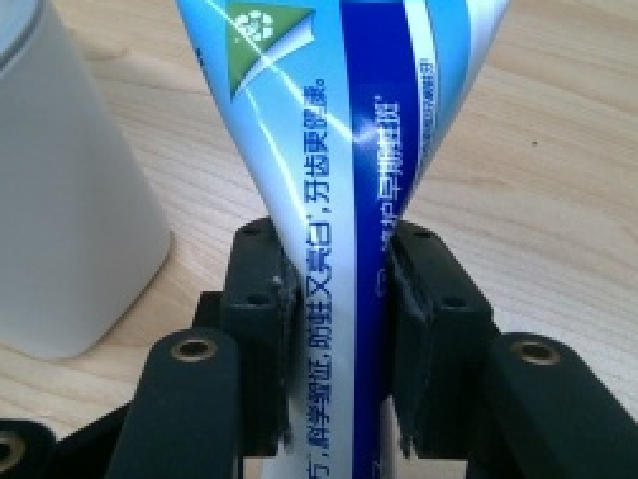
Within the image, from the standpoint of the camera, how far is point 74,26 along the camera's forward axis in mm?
262

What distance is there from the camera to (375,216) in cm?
8.3

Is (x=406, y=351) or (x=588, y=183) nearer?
(x=406, y=351)

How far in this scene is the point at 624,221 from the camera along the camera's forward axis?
205 mm

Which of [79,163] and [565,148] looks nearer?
[79,163]

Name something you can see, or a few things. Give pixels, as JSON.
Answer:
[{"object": "tube", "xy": [337, 183]}]

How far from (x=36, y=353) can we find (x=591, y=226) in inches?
7.84

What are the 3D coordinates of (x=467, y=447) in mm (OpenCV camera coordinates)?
(21, 30, 80)

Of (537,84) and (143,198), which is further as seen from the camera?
(537,84)

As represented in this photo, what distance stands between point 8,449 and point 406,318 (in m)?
0.05

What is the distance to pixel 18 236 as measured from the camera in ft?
0.42

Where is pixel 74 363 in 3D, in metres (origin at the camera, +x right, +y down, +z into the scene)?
(-0.087, 0.044, 0.189)

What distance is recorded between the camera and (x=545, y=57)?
24.0 centimetres

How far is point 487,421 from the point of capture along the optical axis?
0.246ft

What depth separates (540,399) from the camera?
0.214ft

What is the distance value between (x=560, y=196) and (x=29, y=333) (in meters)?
0.19

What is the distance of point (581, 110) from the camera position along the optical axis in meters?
0.23
